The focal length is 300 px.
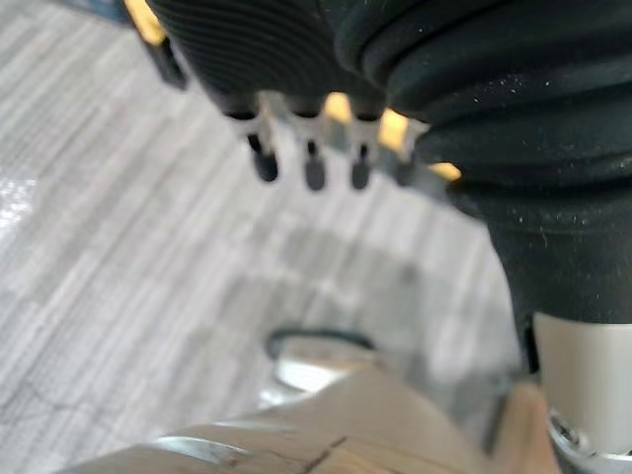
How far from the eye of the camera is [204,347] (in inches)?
18.37

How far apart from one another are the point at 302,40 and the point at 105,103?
62.3 cm

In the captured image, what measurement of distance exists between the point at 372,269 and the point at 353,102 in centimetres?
43.5

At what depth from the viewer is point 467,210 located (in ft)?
0.248

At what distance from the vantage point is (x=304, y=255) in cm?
51.7

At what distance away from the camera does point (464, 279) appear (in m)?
0.548

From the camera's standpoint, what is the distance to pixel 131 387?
1.452ft

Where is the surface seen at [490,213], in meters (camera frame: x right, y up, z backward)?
(0.038, 0.007, -0.069)

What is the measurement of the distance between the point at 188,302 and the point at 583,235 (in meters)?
0.505

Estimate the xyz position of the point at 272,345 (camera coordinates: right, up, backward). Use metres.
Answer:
(-0.086, -0.161, -0.479)

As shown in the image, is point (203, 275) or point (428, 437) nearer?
point (428, 437)

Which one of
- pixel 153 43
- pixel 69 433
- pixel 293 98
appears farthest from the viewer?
pixel 153 43

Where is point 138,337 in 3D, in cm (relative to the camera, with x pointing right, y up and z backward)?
(-28.6, -14.1, -45.8)

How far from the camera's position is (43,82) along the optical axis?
528 millimetres

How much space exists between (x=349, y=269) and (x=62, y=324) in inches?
17.70

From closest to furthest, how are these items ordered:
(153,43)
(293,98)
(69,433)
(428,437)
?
(293,98), (428,437), (69,433), (153,43)

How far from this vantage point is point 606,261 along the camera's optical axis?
0.208ft

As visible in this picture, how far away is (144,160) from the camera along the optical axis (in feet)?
1.688

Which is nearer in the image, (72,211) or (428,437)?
(428,437)

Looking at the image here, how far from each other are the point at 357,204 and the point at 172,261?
1.087 feet

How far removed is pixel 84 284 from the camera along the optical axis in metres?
0.464

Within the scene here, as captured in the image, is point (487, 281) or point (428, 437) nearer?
point (428, 437)

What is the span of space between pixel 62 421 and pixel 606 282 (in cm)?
61.2
